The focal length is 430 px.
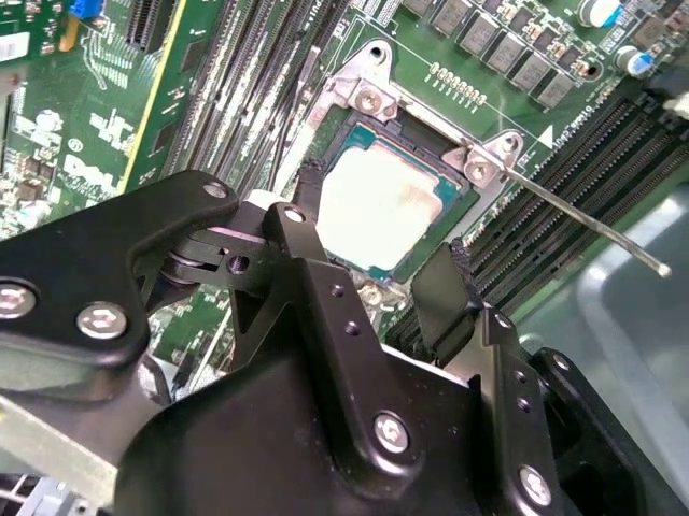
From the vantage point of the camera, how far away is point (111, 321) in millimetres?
60

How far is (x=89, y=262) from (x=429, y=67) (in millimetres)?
117

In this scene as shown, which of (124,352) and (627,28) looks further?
(627,28)

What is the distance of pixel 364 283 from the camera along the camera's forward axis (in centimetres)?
18.5

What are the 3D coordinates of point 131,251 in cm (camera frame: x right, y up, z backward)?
(-3.7, 0.1, -7.4)

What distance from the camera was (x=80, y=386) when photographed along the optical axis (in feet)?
0.188

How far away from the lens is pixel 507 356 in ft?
0.320

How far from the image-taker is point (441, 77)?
140 mm

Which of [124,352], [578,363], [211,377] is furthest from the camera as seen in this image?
[211,377]

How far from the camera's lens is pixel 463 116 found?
14.7cm

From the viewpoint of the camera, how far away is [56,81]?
0.151m

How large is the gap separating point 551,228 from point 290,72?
0.115 metres

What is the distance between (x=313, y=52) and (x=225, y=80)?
0.103ft

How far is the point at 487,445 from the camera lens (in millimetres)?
73

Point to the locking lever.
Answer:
(581, 218)

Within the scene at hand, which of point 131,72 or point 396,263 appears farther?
point 396,263

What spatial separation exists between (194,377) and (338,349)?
0.634 ft

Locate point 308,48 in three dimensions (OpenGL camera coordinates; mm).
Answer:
(-11, 67, -137)
